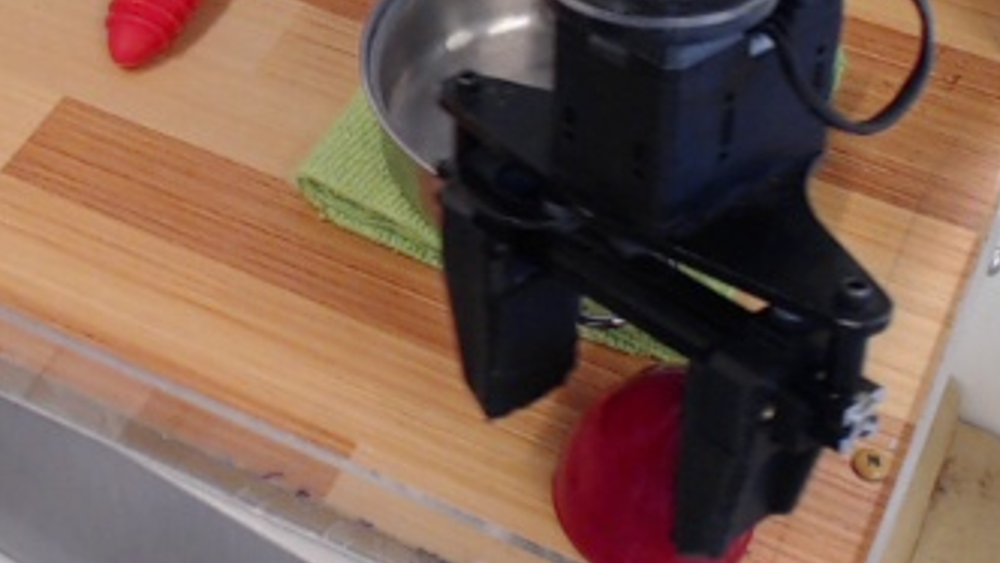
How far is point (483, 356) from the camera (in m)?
0.366
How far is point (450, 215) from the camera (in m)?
0.358
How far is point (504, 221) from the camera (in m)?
0.354
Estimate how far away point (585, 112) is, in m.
0.320
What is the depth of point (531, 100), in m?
0.359
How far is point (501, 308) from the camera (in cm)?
36.4
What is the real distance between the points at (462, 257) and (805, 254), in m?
0.073
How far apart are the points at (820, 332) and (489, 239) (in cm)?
6.8
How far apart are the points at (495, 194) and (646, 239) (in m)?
0.044
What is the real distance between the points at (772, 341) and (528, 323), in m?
0.071
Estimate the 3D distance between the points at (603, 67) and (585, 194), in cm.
2.7
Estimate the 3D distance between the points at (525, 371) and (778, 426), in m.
0.074
